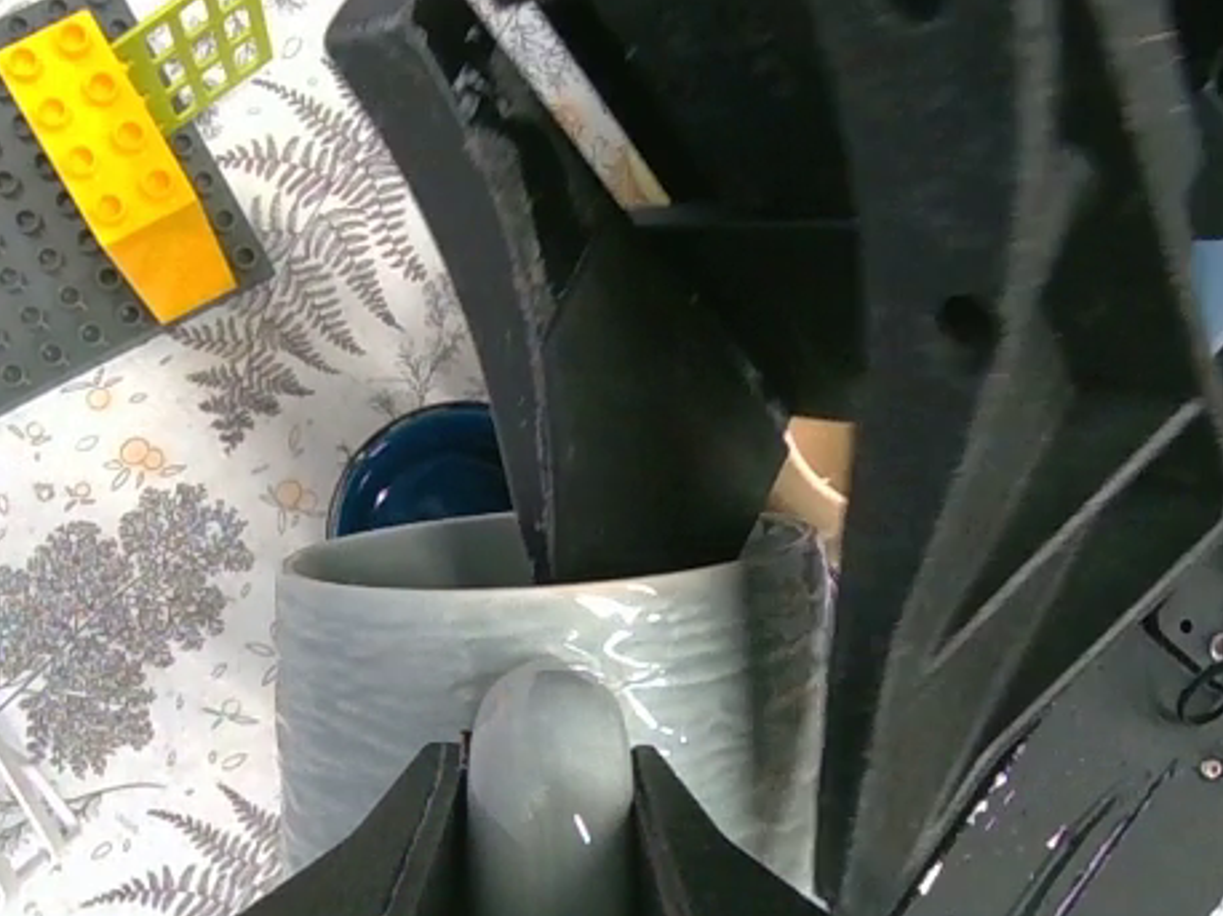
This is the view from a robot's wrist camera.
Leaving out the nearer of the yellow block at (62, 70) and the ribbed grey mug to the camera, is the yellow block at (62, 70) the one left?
yes

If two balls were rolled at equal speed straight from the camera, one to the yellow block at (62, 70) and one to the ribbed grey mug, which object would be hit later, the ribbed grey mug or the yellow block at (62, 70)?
the yellow block

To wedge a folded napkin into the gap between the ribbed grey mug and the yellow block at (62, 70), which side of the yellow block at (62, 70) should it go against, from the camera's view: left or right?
right

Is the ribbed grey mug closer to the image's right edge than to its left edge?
no

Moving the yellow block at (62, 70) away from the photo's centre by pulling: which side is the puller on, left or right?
left

